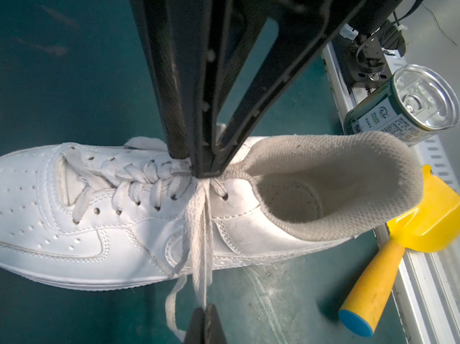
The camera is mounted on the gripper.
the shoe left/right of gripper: left
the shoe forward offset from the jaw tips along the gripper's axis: 4.0 centimetres
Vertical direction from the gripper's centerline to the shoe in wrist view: up
